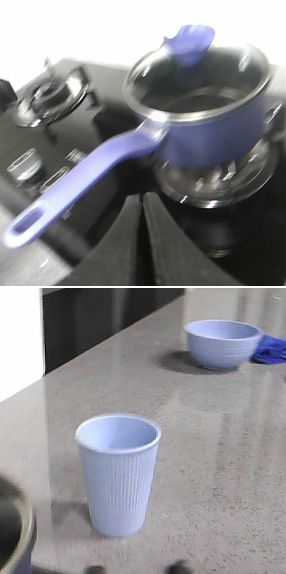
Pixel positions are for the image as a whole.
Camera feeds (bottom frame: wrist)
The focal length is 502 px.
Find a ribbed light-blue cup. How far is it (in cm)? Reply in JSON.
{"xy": [116, 473], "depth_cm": 47.9}
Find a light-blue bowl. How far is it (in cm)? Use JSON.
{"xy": [222, 342], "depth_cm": 93.3}
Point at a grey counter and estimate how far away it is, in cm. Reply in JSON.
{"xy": [270, 469], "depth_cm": 65.5}
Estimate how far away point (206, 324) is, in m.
1.050
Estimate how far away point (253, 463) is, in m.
0.668
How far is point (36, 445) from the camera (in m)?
0.669
